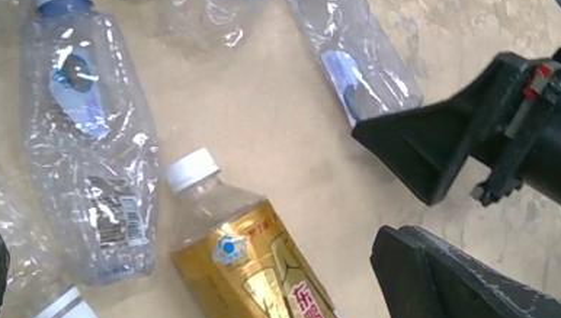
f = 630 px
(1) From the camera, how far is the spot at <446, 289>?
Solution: roughly 4.4 in
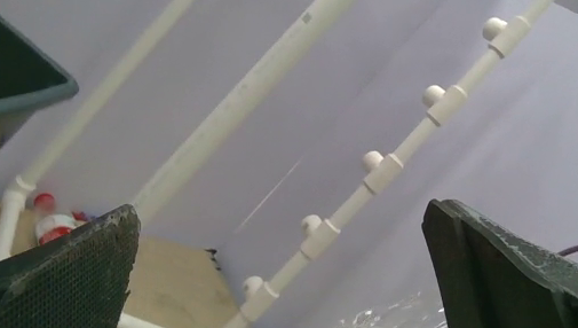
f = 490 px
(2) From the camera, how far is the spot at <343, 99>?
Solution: roughly 44.6 in
